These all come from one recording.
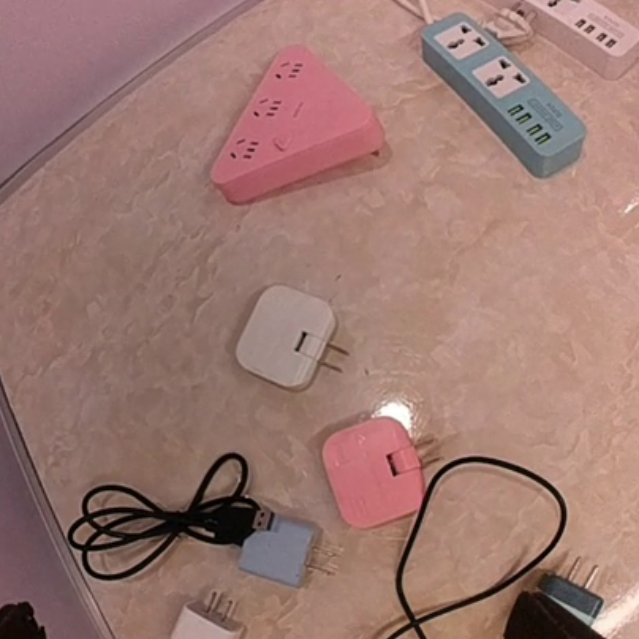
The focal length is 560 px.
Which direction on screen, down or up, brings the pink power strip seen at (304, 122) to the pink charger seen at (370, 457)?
down

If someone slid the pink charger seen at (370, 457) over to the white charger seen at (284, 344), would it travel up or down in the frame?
up

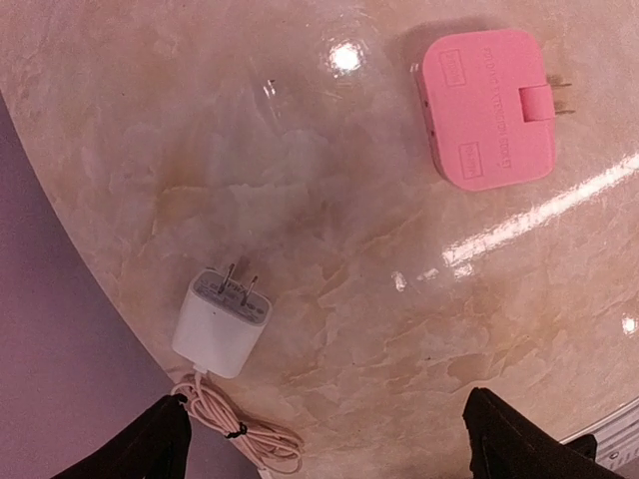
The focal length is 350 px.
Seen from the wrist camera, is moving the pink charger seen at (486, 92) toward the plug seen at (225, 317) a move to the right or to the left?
left

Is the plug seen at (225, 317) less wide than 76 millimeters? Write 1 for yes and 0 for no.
1

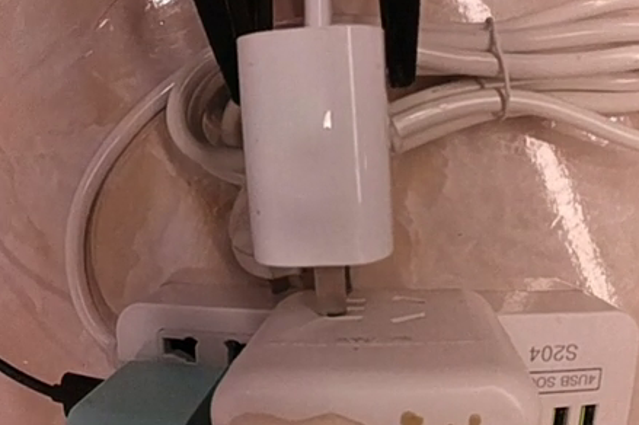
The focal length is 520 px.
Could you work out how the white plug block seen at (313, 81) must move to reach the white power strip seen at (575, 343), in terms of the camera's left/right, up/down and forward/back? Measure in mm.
69 millimeters right, 60 millimeters down, 54 millimeters forward

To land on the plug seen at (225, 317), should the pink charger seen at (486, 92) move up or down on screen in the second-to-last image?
down

